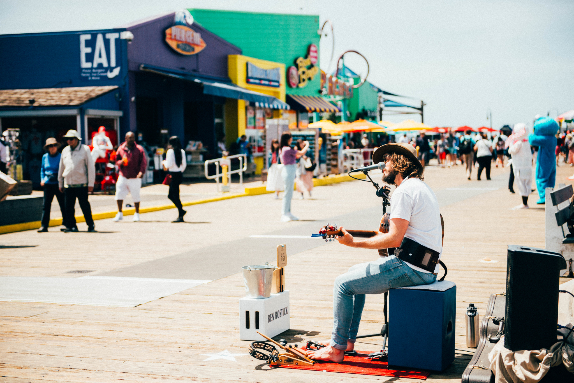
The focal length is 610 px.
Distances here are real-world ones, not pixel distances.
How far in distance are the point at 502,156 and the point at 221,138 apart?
2002 centimetres

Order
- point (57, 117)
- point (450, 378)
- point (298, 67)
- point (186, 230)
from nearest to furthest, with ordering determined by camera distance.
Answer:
point (450, 378)
point (186, 230)
point (57, 117)
point (298, 67)

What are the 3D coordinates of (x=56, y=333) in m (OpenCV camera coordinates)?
(-2.02, 1.25, 5.39)

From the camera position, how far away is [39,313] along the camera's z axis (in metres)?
6.05

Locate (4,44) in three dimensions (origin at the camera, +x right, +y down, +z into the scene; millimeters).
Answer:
(-10877, -5652, 23578)

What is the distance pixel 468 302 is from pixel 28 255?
266 inches

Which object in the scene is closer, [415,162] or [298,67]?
[415,162]

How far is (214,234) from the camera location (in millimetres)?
11430

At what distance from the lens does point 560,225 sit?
7.30m

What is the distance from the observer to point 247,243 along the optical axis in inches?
405

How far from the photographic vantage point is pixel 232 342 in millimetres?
5086

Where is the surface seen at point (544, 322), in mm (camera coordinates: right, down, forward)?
(1469, 745, 3504)

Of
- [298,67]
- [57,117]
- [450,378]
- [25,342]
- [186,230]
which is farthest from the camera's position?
[298,67]

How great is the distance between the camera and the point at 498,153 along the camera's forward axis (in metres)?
37.6

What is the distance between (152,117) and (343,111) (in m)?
26.6

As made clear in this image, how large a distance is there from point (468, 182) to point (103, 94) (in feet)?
46.6

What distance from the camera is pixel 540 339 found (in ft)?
11.5

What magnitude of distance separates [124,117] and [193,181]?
4.07m

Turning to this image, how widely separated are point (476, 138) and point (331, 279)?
27.4 meters

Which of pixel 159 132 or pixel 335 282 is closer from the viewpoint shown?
pixel 335 282

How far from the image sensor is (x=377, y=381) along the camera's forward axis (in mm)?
4121

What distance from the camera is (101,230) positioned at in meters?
12.2
